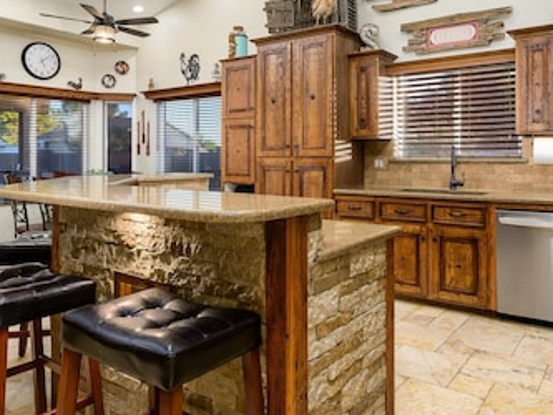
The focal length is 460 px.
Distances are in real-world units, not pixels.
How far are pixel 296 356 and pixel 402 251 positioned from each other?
264 cm

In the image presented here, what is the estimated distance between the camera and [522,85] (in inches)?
139

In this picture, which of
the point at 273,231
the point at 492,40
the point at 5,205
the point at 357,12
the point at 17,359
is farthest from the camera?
the point at 5,205

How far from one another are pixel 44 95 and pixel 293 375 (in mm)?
6205

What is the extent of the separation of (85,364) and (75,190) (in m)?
0.80

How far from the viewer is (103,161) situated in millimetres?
7077

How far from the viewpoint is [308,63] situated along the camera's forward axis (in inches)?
173

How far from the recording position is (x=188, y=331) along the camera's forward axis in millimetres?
1343

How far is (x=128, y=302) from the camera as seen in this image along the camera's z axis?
62.6 inches

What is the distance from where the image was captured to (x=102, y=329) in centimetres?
139

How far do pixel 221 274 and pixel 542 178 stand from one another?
3250 millimetres

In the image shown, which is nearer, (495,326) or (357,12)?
(495,326)

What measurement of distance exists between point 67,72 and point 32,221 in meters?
2.15

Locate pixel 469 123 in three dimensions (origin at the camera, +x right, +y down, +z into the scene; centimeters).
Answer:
(178, -78, 413)

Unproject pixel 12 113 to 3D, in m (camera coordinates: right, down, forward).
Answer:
(-3.53, -1.29, 6.30)

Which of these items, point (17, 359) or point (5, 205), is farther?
point (5, 205)

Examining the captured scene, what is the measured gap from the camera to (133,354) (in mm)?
1290

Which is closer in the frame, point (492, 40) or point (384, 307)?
point (384, 307)

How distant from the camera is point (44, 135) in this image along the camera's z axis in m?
6.61

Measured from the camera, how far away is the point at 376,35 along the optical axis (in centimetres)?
450

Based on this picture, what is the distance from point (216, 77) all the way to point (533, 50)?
3798 millimetres

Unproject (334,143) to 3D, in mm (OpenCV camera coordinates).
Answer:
(559, -619, 4324)

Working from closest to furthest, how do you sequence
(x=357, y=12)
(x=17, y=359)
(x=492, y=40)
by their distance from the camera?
(x=17, y=359) < (x=492, y=40) < (x=357, y=12)
